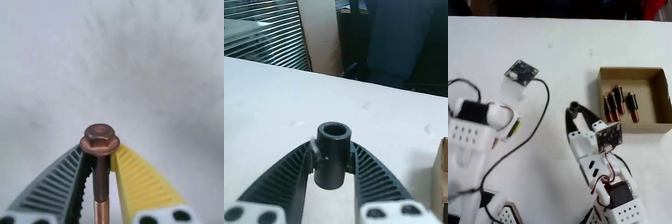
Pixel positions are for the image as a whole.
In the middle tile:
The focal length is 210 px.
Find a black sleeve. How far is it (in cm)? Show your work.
Location: (332, 158)
Edge pixels: (327, 189), (331, 122)
Apparent size = √((331 − 327)² + (189 − 122)²) = 67 px
True size ≈ 4.1 cm
Distance = focal length × true size / apparent size = 210 × 4.1 / 67 = 12.9 cm
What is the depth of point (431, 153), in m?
0.312
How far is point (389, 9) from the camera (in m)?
0.564
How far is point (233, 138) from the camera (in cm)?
33.4
